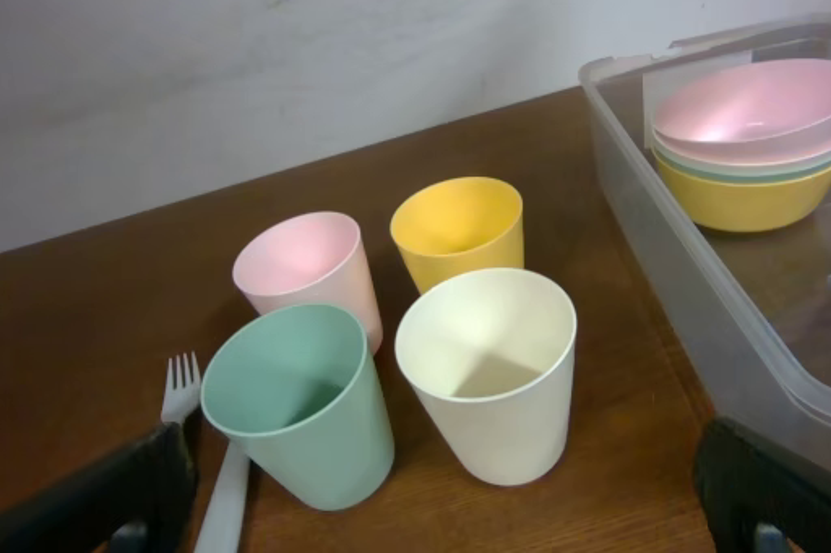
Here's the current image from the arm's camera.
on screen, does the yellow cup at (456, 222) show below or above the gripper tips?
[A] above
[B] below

A

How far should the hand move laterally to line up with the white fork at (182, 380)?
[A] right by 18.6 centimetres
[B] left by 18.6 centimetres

B

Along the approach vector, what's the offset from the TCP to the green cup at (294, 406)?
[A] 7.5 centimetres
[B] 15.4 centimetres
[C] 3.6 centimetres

B

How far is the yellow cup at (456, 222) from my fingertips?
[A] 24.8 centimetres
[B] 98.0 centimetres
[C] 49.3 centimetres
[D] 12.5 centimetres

A

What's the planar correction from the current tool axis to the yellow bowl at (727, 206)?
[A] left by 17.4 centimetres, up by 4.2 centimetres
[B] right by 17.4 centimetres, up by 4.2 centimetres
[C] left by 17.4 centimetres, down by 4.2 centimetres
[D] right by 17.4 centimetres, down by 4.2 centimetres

D

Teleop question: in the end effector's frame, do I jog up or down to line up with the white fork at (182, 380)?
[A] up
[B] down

B

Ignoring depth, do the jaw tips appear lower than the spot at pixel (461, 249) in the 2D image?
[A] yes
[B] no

A

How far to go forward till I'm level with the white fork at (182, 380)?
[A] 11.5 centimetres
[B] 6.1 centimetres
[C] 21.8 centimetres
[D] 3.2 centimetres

C

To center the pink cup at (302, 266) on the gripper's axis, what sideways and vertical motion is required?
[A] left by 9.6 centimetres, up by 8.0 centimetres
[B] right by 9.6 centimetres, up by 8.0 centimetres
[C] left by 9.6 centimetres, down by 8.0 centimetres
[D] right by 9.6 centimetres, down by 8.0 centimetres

C

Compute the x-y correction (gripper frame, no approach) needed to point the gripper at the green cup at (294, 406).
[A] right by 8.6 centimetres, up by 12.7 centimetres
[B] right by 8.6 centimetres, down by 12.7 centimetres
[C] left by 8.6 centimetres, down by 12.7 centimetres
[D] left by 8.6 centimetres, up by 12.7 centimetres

C

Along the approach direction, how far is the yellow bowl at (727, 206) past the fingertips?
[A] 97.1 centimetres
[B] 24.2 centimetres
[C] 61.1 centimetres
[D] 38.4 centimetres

B

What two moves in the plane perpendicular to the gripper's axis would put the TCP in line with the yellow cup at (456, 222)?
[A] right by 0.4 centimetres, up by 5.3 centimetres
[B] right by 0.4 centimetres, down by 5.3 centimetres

B

